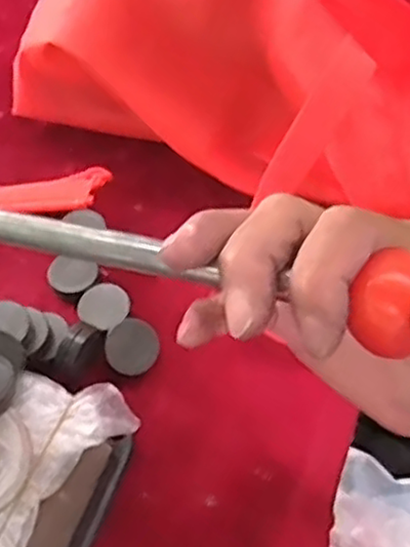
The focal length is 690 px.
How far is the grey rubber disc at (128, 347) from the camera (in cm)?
42.3
